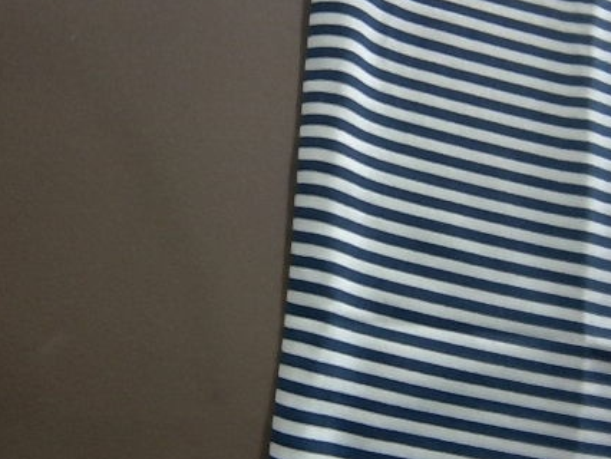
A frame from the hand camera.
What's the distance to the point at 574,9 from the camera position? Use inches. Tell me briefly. Roughly 8.1 inches.
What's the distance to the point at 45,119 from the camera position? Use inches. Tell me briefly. Roughly 6.7 inches.
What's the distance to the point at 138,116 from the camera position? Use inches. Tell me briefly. Roughly 6.9 inches.
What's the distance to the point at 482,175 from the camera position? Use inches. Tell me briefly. Roughly 7.6 inches.
